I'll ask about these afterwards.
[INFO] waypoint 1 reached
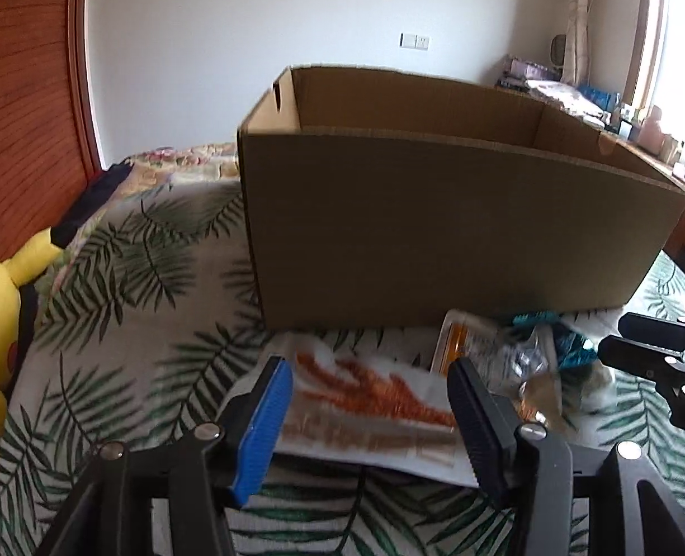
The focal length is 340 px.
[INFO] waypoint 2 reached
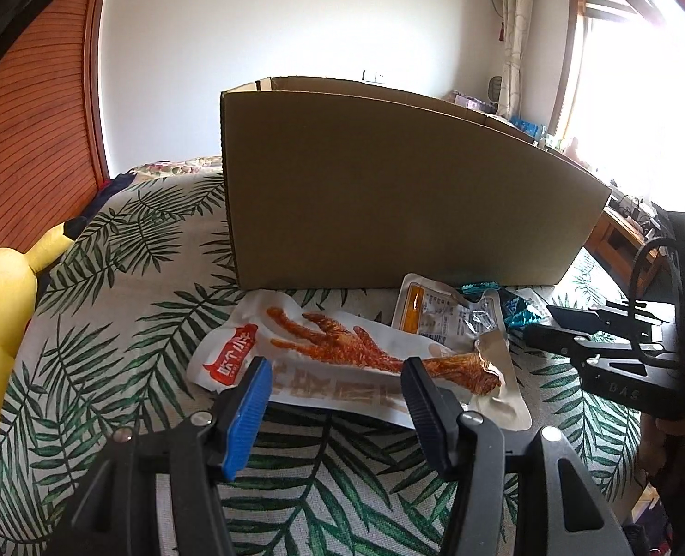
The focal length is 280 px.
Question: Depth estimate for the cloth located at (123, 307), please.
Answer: 14.9 cm.

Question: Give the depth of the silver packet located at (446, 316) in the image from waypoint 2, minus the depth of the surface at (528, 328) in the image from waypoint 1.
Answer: -4.8 cm.

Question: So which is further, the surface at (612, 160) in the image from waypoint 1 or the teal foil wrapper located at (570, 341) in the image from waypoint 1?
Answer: The surface at (612, 160) in the image from waypoint 1.

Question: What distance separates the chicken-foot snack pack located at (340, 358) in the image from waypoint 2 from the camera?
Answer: 12.8 cm.

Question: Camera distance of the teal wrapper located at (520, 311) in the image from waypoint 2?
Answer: 17.2 cm.

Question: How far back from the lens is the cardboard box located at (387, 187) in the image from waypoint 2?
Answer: 14.0 cm.

